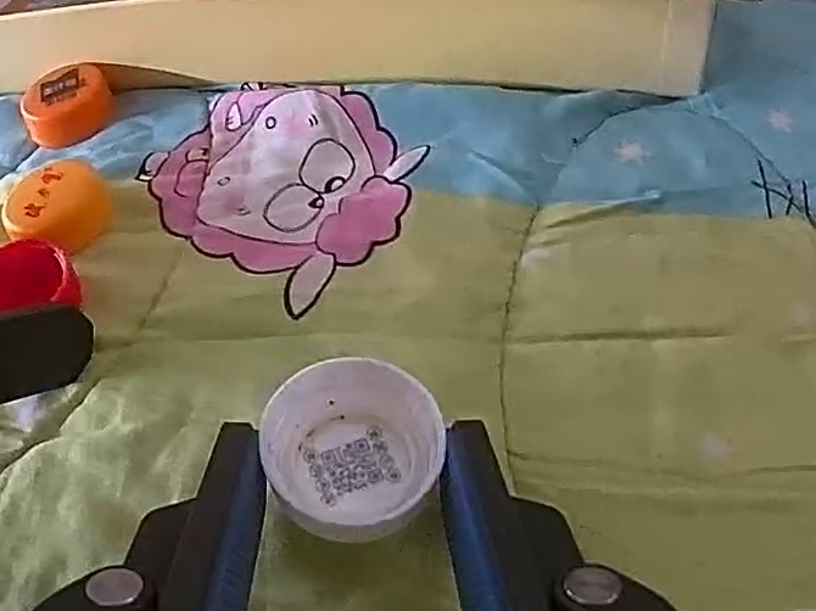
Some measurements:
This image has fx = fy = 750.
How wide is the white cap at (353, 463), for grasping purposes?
3.0 cm.

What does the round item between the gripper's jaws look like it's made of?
Plastic

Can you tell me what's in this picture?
A gripper with dark jaws holds a white cap with a printed code inside it, above a green and blue quilted cloth with a pink cartoon sheep, while orange, yellow-orange and red caps sit at the left.

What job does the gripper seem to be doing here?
Picking up or placing bottle caps

